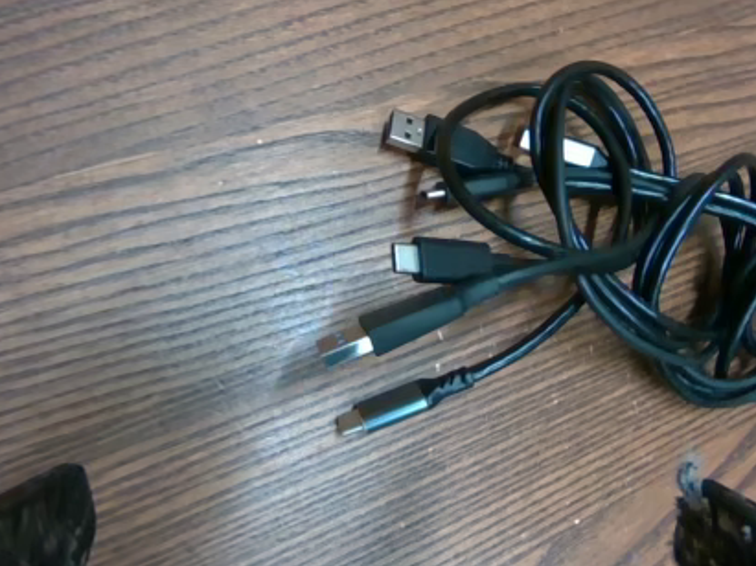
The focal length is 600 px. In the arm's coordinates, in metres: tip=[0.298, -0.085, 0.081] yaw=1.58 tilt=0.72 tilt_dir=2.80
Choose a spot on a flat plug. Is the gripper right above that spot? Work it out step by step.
Flat plug: pixel (346, 350)
Going straight down, the gripper lands at: (300, 462)
Error right in the image ≈ 0.003 m
Error up in the image ≈ 0.030 m
Image right, in the arm's axes = (cos(yaw), sin(yaw)) = (cos(1.58), sin(1.58)) = (-0.009, 1.000)
Image up, in the arm's axes = (-sin(yaw), cos(yaw)) = (-1.000, -0.009)
Move = error right × image right + error up × image up = 0.003 × (-0.009, 1.000) + 0.030 × (-1.000, -0.009) = (-0.030, 0.003) m
New position = tip + move = (0.298, -0.085) + (-0.030, 0.003) = (0.268, -0.082) m
Length of the move = √((-0.030)² + 0.003²) = 0.030 m
Lined up (within 0.02 m)? 0.030 ≥ 0.02, so no
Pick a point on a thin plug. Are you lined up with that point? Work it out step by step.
Thin plug: pixel (365, 419)
Going straight down, the gripper lands at: (300, 462)
Error right in the image ≈ 0.018 m
Error up in the image ≈ 0.013 m
Image right, in the arm's axes = (cos(yaw), sin(yaw)) = (cos(1.58), sin(1.58)) = (-0.009, 1.000)
Image up, in the arm's axes = (-sin(yaw), cos(yaw)) = (-1.000, -0.009)
Move = error right × image right + error up × image up = 0.018 × (-0.009, 1.000) + 0.013 × (-1.000, -0.009) = (-0.013, 0.018) m
New position = tip + move = (0.298, -0.085) + (-0.013, 0.018) = (0.285, -0.067) m
Length of the move = √((-0.013)² + 0.018²) = 0.022 m
Lined up (within 0.02 m)? 0.022 ≥ 0.02, so no
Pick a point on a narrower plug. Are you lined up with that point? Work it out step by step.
Narrower plug: pixel (416, 258)
Going straight down, the gripper lands at: (300, 462)
Error right in the image ≈ 0.020 m
Error up in the image ≈ 0.054 m
Image right, in the arm's axes = (cos(yaw), sin(yaw)) = (cos(1.58), sin(1.58)) = (-0.009, 1.000)
Image up, in the arm's axes = (-sin(yaw), cos(yaw)) = (-1.000, -0.009)
Move = error right × image right + error up × image up = 0.020 × (-0.009, 1.000) + 0.054 × (-1.000, -0.009) = (-0.054, 0.020) m
New position = tip + move = (0.298, -0.085) + (-0.054, 0.020) = (0.244, -0.065) m
Length of the move = √((-0.054)² + 0.020²) = 0.058 m
Lined up (within 0.02 m)? 0.058 ≥ 0.02, so no
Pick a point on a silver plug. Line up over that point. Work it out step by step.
Silver plug: pixel (405, 131)
Going straight down, the gripper lands at: (300, 462)
Error right in the image ≈ 0.030 m
Error up in the image ≈ 0.110 m
Image right, in the arm's axes = (cos(yaw), sin(yaw)) = (cos(1.58), sin(1.58)) = (-0.009, 1.000)
Image up, in the arm's axes = (-sin(yaw), cos(yaw)) = (-1.000, -0.009)
Move = error right × image right + error up × image up = 0.030 × (-0.009, 1.000) + 0.110 × (-1.000, -0.009) = (-0.110, 0.029) m
New position = tip + move = (0.298, -0.085) + (-0.110, 0.029) = (0.188, -0.056) m
Length of the move = √((-0.110)² + 0.029²) = 0.114 m
Lined up before the move (within 0.02 m)? 0.114 ≥ 0.02, so no
